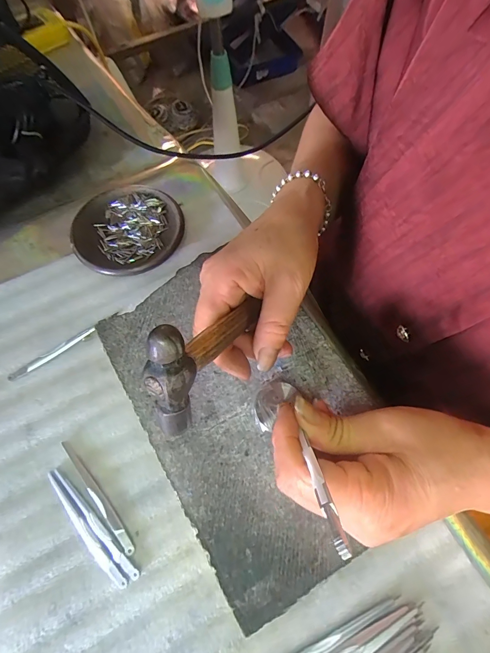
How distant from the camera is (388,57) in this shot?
0.711 ft

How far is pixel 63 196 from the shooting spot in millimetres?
404

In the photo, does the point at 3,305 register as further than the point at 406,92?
Yes

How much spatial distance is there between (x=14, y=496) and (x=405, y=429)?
0.956 feet

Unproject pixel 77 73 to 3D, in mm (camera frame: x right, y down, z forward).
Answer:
(-269, -407, 544)

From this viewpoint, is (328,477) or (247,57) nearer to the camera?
(328,477)

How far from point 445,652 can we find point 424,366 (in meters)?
0.20

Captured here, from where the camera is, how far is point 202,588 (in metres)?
0.25

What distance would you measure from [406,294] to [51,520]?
1.029 feet

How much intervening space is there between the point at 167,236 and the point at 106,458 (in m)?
0.22

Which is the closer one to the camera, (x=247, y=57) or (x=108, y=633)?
(x=108, y=633)

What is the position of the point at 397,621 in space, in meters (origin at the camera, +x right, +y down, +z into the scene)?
(0.107, 0.207, 0.239)

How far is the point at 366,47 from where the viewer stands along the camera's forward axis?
23.8 centimetres

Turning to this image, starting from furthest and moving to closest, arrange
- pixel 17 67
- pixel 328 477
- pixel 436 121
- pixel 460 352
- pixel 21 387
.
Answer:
pixel 17 67 → pixel 21 387 → pixel 460 352 → pixel 436 121 → pixel 328 477

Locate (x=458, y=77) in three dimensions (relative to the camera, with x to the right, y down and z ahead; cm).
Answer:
(11.0, -12.9, 17.5)

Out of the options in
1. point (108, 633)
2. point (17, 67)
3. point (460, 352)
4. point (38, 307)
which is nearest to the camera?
point (460, 352)

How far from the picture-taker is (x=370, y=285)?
25.6cm

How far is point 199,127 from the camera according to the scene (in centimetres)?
120.7

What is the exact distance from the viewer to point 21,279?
344 millimetres

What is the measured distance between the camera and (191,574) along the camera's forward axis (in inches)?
9.79

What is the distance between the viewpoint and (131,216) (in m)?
0.37

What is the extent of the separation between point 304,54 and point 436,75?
1.58 meters

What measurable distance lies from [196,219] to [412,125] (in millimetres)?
234
